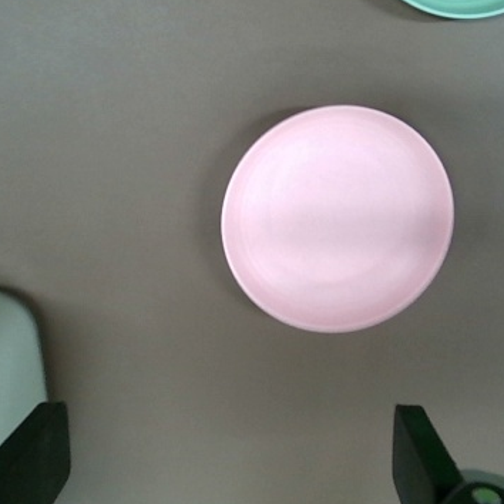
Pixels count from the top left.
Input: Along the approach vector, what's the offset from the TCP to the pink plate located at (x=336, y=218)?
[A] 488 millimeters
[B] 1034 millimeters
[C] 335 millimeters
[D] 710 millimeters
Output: C
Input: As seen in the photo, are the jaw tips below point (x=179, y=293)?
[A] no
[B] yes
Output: B
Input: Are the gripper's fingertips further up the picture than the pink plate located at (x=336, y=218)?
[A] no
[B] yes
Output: A
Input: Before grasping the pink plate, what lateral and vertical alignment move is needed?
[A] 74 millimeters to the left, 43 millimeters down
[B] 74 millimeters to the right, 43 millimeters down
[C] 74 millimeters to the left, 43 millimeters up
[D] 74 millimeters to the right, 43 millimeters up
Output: D
